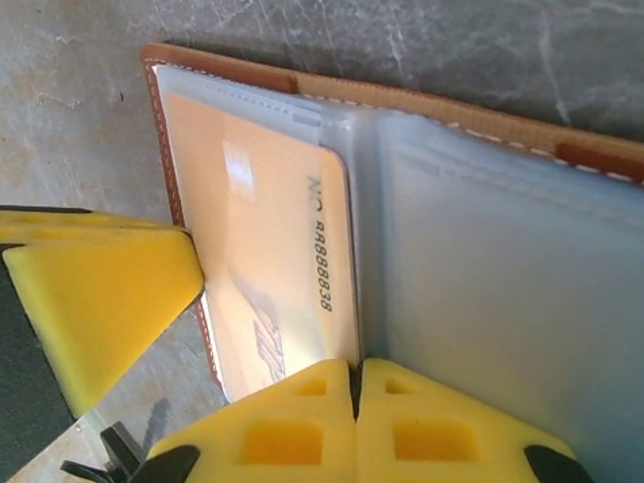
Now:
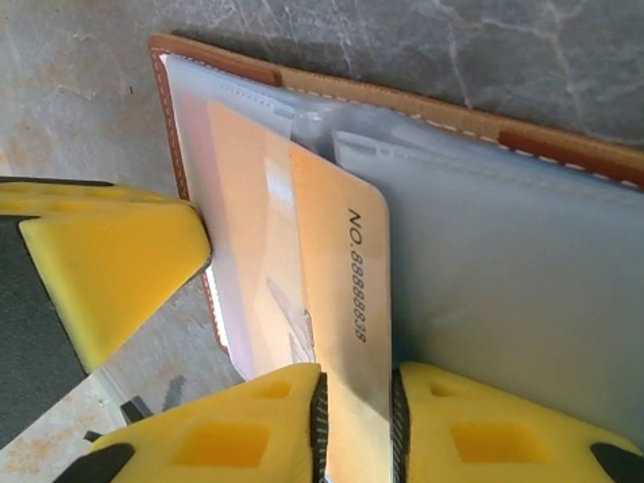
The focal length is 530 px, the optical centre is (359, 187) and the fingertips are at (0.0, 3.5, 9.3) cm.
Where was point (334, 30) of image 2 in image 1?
[381, 22]
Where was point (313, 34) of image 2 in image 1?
[353, 27]
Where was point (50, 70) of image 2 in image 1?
[29, 77]
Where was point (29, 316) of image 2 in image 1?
[10, 356]
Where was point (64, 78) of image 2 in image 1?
[44, 86]
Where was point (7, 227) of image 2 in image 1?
out of view
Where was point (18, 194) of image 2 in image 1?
out of view
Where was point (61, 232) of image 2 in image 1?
[47, 261]
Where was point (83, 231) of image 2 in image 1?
[71, 259]
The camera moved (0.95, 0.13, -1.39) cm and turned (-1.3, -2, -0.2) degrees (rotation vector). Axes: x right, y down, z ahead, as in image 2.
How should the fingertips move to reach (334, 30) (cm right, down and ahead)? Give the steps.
Match in image 1: (381, 22)
Lens distortion: small
Corrected for the turn = (381, 22) rotated by (1.3, 2, 0.2) degrees = (400, 8)
Parallax in x = 400 − 334 = 66 px
Pixels from centre = 400 − 359 = 41 px
Depth = (focal length × move right − pixels from centre × move ahead) / parallax = (530 × 0.95 − 41 × (-1.39)) / 66 = (503.5 − (-56.99)) / 66 = 560.49 / 66 = 8.5 cm
Right of the camera = (x − centre x) × depth / focal length = (334 − 359) × 8.5 / 530 = -0.4 cm
Down from the camera = (y − centre y) × depth / focal length = (30 − 187) × 8.5 / 530 = -2.5 cm
From the fingertips = (right, down, depth) − fingertips = (-0.4, -2.5, 8.5) − (0.0, 3.5, 9.3) = (-0.4, -6.0, -0.8) cm
Would the fingertips close on that exact spot? no
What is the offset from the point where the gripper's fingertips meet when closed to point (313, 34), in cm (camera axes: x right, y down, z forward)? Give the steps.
Match in image 1: (353, 27)
Lens distortion: small
Corrected for the turn = (353, 27) rotated by (1.3, 2, 0.2) degrees = (372, 14)
Parallax in x = 372 − 313 = 59 px
Pixels from centre = 372 − 359 = 13 px
Depth = (focal length × move right − pixels from centre × move ahead) / parallax = (530 × 0.95 − 13 × (-1.39)) / 59 = (503.5 − (-18.07)) / 59 = 521.57 / 59 = 8.8 cm
Right of the camera = (x − centre x) × depth / focal length = (313 − 359) × 8.8 / 530 = -0.8 cm
Down from the camera = (y − centre y) × depth / focal length = (34 − 187) × 8.8 / 530 = -2.5 cm
From the fingertips = (right, down, depth) − fingertips = (-0.8, -2.5, 8.8) − (0.0, 3.5, 9.3) = (-0.8, -6.0, -0.5) cm
Would the fingertips close on that exact spot? no
